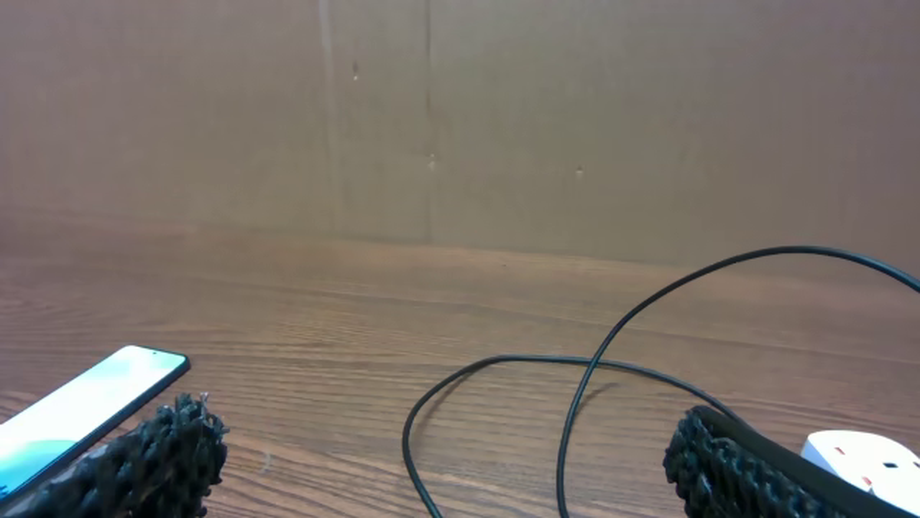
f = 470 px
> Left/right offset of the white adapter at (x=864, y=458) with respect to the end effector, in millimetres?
Estimate: 258 mm right.
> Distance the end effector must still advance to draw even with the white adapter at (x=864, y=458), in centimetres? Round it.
Something like 14 cm.
